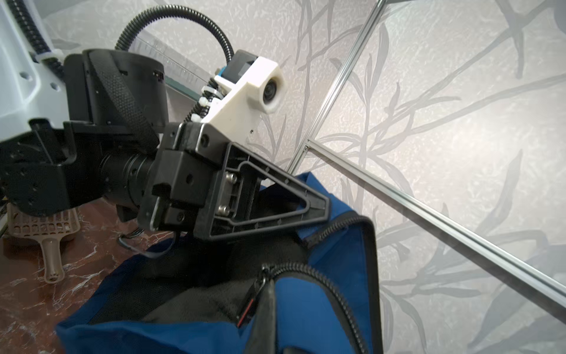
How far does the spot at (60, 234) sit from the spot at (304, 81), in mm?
about 777 millimetres
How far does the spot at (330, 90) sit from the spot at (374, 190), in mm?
about 430 millimetres
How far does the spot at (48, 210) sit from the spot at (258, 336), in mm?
about 208 millimetres
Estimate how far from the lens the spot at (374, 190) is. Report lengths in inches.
about 24.9 inches
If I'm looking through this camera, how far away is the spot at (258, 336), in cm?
about 6.2 centimetres
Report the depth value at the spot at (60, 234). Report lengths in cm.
about 37.2 centimetres
